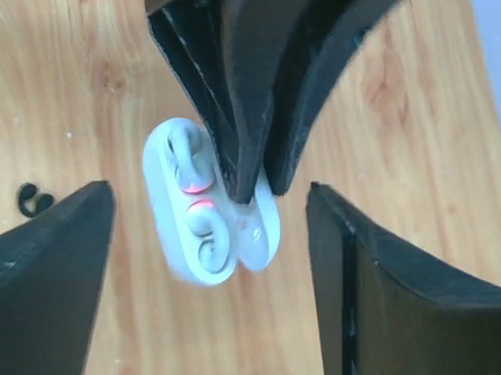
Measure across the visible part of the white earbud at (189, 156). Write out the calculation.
True size ≈ 2.6 cm
Endpoints: (181, 130), (200, 192)
Apparent size = √((200 - 181)² + (192 - 130)²) = 65 px
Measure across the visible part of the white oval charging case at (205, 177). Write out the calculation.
True size ≈ 6.2 cm
Endpoints: (190, 120), (232, 273)
Apparent size = √((232 - 190)² + (273 - 120)²) = 159 px
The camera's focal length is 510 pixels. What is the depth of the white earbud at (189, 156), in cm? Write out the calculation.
Distance from the camera = focal length · true size / apparent size = 510 · 2.6 / 65 = 20.4 cm
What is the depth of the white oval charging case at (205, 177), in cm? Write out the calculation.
Distance from the camera = focal length · true size / apparent size = 510 · 6.2 / 159 = 19.9 cm
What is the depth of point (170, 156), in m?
0.199
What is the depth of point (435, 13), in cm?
57.3
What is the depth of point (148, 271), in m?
0.397
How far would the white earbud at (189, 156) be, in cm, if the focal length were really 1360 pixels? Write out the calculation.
Distance from the camera = focal length · true size / apparent size = 1360 · 2.6 / 65 = 54.4 cm
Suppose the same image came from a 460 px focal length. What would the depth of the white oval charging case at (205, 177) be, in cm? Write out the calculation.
Distance from the camera = focal length · true size / apparent size = 460 · 6.2 / 159 = 17.9 cm
